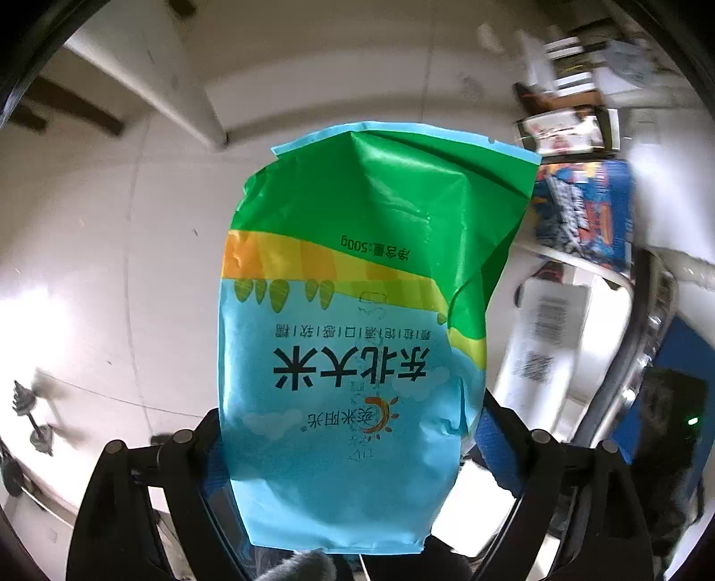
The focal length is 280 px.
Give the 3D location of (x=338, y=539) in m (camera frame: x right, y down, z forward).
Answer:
(-0.008, 0.088, 0.074)

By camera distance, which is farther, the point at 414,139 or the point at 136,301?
the point at 136,301

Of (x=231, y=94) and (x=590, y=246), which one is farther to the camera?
(x=590, y=246)

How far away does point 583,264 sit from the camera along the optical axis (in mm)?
406

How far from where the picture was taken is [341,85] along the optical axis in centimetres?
42.8

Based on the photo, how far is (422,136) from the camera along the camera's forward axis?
66 millimetres

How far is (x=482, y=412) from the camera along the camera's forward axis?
0.087m

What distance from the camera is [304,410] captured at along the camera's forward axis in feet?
0.242

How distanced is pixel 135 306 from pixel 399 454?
2.015ft

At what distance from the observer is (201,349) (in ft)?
1.678

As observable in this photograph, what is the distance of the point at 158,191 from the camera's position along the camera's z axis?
0.398 metres

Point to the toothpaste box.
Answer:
(543, 340)

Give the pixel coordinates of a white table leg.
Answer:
(188, 81)

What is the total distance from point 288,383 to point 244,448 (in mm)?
27

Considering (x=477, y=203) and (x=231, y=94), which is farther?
(x=231, y=94)

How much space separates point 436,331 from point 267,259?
55 mm

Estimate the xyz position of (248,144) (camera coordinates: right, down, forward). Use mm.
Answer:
(-209, -304, 425)

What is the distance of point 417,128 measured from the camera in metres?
0.066

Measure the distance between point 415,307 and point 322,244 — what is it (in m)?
0.033
